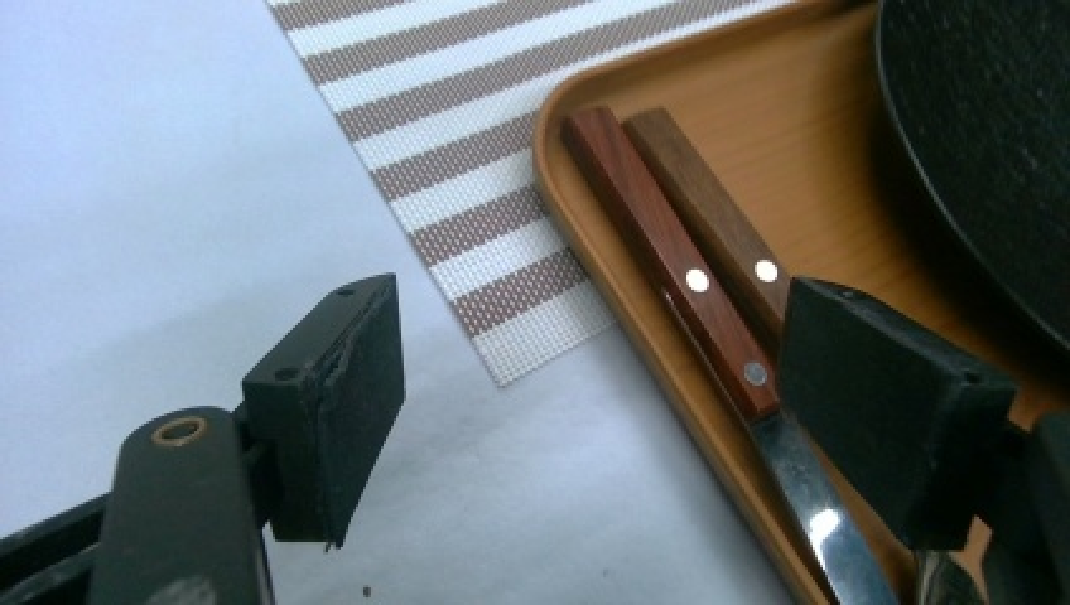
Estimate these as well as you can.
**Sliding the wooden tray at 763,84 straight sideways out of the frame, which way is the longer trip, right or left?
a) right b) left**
b

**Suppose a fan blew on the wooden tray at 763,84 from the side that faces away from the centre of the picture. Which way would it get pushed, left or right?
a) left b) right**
a

